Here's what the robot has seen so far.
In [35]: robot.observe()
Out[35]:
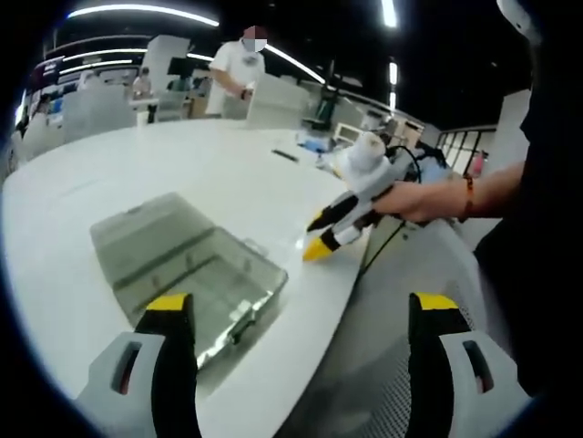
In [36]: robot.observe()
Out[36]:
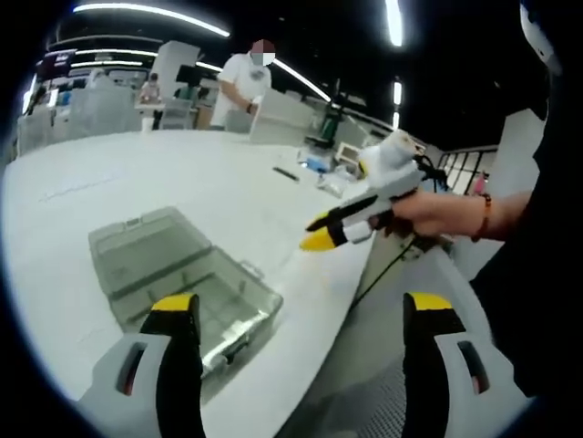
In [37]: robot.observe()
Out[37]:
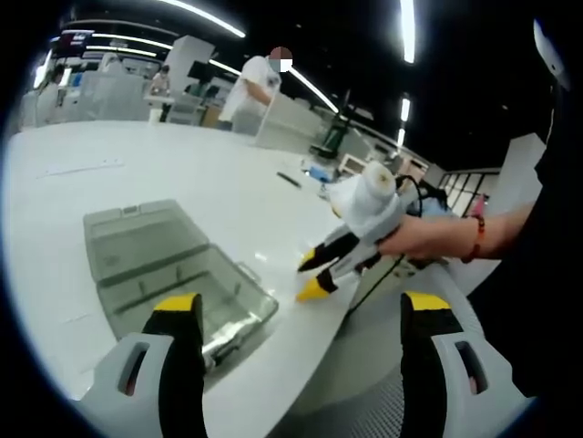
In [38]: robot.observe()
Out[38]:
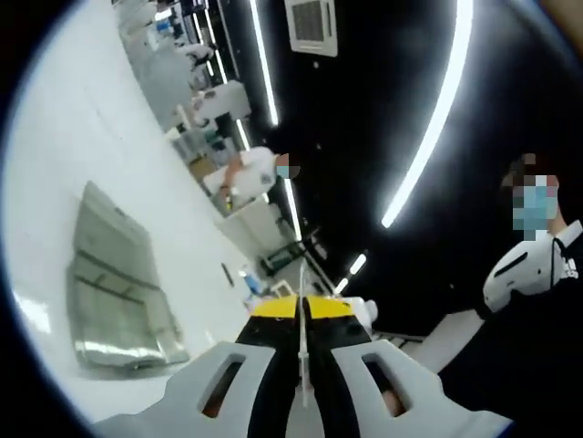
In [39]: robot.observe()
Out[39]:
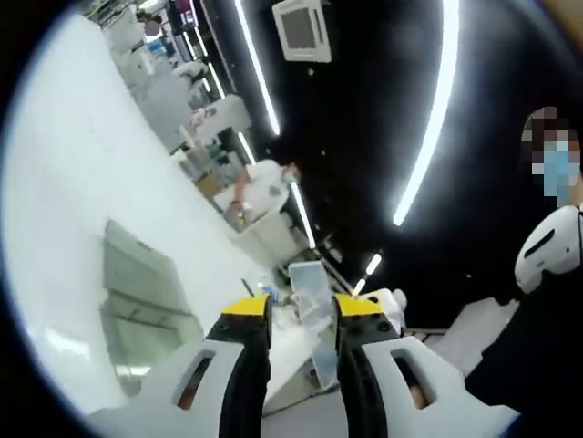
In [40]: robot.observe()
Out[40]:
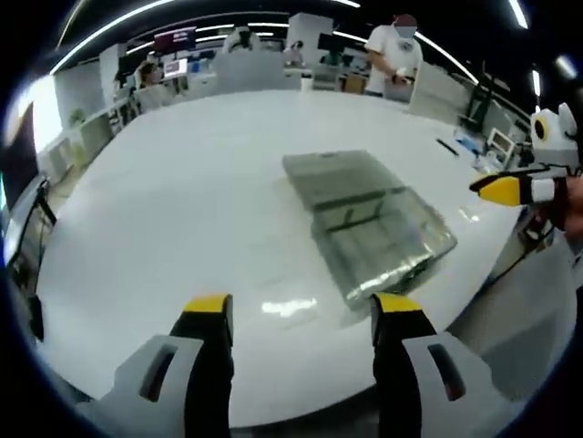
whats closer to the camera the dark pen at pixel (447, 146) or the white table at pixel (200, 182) The white table.
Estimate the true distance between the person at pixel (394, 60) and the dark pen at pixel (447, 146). 100.0 cm.
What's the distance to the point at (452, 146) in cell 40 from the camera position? 61.1 cm.
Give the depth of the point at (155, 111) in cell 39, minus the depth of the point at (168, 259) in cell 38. 40.8 cm.
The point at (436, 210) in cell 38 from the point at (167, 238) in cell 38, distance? 274.9 cm.
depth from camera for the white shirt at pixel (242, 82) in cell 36 127.5 cm.
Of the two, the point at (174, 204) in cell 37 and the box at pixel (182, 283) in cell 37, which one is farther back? The point at (174, 204) in cell 37.
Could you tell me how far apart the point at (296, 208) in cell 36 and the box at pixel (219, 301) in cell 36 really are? 34.7 cm.
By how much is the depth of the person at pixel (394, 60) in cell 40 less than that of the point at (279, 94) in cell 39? 233.5 cm.
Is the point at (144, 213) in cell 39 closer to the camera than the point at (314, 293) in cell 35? No.
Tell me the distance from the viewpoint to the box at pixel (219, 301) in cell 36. 21.1 cm.
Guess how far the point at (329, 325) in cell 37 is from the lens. 24.5 cm.
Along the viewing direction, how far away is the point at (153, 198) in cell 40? 27.0 cm.
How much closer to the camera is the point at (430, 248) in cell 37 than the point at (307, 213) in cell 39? 503.2 cm.
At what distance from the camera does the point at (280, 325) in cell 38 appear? 7.3 cm.
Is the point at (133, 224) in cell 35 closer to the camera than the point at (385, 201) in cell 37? No.
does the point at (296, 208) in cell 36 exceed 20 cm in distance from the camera Yes.
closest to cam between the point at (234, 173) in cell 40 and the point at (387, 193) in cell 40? The point at (387, 193) in cell 40.
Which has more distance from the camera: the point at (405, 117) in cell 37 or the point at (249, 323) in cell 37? The point at (405, 117) in cell 37.
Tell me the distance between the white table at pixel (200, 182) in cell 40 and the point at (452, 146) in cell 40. 92.0 cm.
